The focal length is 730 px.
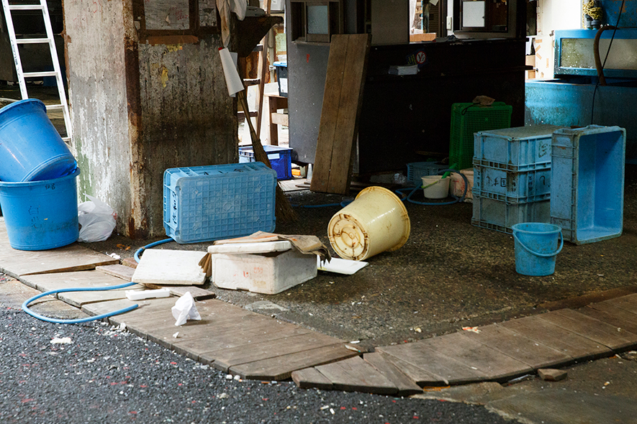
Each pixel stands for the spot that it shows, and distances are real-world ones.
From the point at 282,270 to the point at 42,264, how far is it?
189cm

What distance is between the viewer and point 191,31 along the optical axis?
5.90 metres

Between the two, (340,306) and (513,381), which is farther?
(340,306)

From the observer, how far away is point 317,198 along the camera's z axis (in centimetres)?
749

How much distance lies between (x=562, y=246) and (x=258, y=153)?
9.42 feet

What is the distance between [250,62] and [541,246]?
7.68 meters

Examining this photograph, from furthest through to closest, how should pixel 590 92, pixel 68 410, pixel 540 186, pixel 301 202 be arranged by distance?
pixel 590 92
pixel 301 202
pixel 540 186
pixel 68 410

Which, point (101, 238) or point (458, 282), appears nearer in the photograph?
point (458, 282)

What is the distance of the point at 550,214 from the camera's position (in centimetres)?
567

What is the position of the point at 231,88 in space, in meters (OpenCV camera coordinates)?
(-0.73, -1.04, 6.08)

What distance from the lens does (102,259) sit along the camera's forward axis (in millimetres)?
5412

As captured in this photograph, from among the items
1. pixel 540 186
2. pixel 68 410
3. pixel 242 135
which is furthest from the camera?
pixel 242 135

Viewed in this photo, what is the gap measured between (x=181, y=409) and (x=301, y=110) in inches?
219

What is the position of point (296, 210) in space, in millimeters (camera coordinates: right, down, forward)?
(-214, -17, 6969)

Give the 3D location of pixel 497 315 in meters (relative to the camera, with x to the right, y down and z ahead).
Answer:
(1.03, 0.60, 4.17)

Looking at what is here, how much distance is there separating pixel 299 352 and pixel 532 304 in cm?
157

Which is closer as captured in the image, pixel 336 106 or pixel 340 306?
pixel 340 306

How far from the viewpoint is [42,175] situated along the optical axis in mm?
5464

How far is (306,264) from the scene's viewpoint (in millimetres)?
4789

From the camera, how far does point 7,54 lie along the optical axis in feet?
58.4

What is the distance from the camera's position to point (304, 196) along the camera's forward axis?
7629mm

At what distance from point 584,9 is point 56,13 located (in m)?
12.1

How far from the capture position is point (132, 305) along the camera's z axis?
435 centimetres
